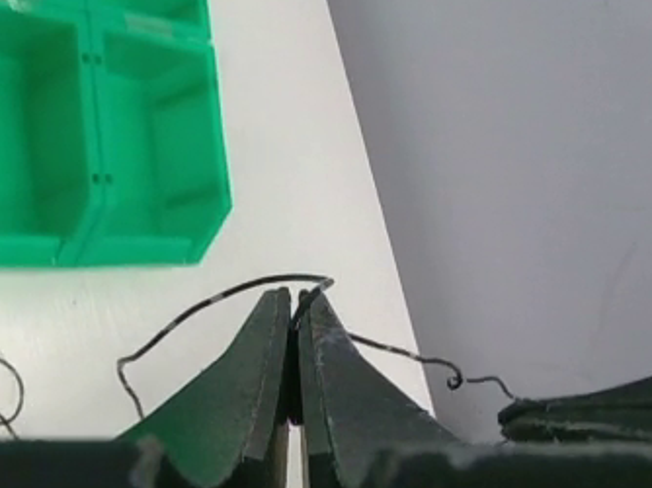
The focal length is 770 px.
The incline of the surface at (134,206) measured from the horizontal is 1°.
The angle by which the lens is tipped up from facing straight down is 50°.
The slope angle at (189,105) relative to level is 86°.
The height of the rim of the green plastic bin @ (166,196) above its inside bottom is 3.0in.
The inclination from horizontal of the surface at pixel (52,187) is 88°.
